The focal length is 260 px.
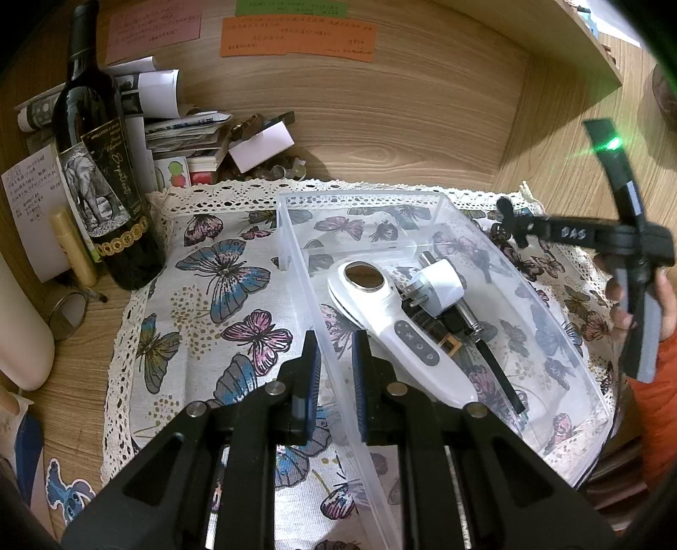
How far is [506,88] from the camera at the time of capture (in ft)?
1.020

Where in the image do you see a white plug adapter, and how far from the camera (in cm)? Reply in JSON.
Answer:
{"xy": [438, 283], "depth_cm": 19.4}

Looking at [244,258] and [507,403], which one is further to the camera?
[244,258]

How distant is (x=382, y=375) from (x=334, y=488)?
0.100 m

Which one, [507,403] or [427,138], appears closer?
[507,403]

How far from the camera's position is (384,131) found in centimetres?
35.5

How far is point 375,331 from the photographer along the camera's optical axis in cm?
18.0

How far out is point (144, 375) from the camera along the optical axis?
0.155 m

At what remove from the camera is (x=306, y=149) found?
350 millimetres

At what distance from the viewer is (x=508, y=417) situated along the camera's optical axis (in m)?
0.148

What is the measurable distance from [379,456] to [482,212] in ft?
1.276

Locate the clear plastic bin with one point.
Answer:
[295,270]

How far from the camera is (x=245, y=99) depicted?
27.0 centimetres

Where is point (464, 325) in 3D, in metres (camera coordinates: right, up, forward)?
(0.106, -0.042, 0.197)

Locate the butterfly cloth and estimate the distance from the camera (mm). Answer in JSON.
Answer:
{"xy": [211, 296], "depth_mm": 212}

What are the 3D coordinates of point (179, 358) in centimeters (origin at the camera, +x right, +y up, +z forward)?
(-12.4, -6.5, 16.9)

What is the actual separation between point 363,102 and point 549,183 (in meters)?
0.348

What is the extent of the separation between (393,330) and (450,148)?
1.250ft

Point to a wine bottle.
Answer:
[97,169]

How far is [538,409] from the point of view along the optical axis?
0.151 metres

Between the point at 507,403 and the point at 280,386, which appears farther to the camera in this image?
the point at 507,403
